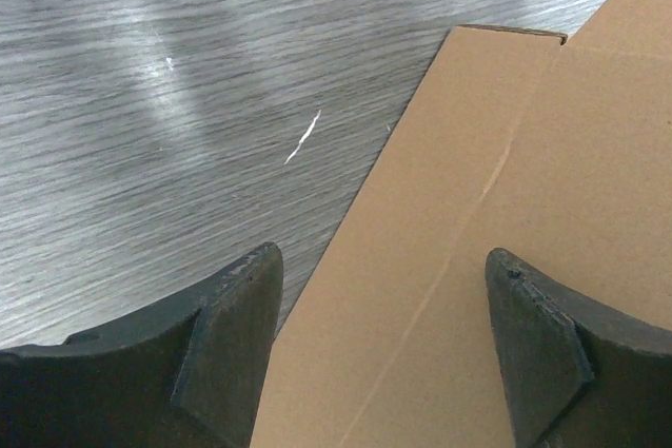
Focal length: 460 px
1. How much lateral travel brings the tool tip in line with the cardboard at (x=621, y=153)? Spell it out.
Right seven centimetres
